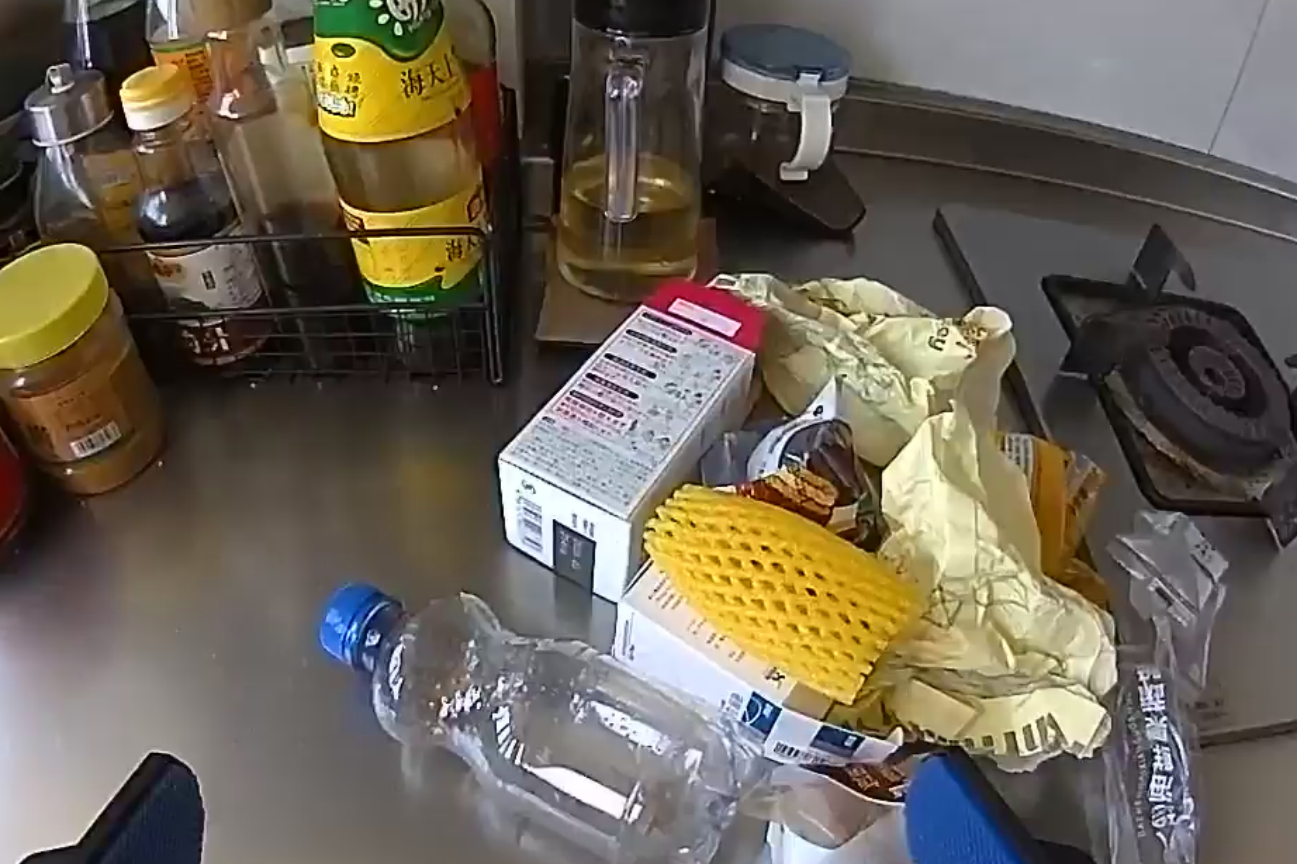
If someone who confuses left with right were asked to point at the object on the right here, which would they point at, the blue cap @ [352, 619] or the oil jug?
the blue cap
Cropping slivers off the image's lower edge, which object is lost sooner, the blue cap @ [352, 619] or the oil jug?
the blue cap
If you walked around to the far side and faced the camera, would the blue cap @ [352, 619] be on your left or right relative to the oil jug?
right
